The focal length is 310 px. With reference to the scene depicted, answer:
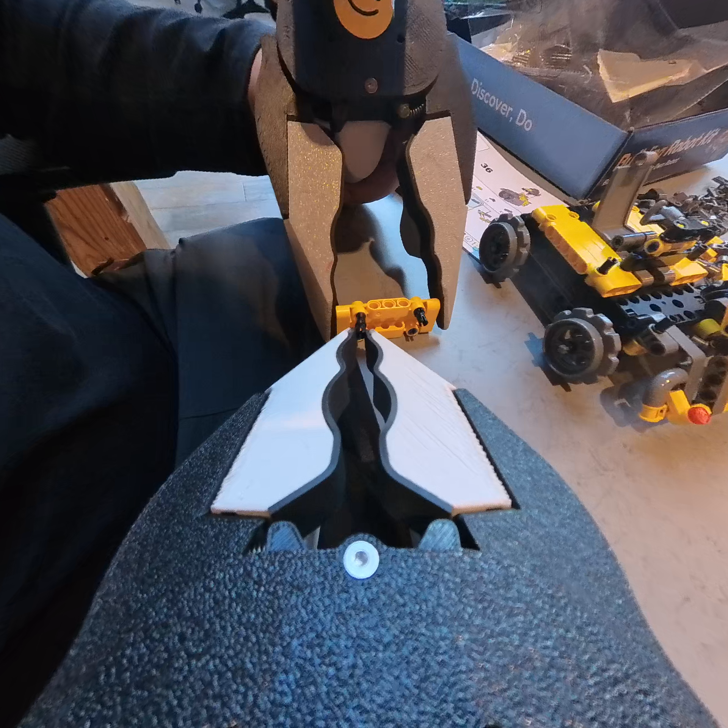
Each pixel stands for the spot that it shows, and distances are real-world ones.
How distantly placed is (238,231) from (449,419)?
33.2 centimetres

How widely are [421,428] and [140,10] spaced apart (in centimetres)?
31.2

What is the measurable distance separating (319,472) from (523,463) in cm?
4.9

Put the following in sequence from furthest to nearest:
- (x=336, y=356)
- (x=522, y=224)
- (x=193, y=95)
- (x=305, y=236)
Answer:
(x=193, y=95) → (x=522, y=224) → (x=305, y=236) → (x=336, y=356)

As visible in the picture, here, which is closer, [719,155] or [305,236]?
[305,236]

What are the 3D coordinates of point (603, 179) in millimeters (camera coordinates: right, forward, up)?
(200, 255, 154)

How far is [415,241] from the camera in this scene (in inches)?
7.60

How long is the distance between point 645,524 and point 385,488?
0.141 m

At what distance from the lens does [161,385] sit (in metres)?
0.213

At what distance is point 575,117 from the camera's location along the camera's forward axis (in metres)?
0.251

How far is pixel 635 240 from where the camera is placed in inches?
6.78

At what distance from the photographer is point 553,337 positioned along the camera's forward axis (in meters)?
0.169

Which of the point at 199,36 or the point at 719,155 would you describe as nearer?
the point at 199,36

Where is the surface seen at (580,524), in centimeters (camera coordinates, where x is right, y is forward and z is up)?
(4.3, 6.1, -3.2)

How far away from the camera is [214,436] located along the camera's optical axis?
0.263ft

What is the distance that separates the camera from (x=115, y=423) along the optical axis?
163mm

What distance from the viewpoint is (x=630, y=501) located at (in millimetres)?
141

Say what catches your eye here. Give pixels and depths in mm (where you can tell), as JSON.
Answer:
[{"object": "beam", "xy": [388, 315], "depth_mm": 163}, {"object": "blue box", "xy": [551, 118], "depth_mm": 267}, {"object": "small black pin", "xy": [359, 323]}]
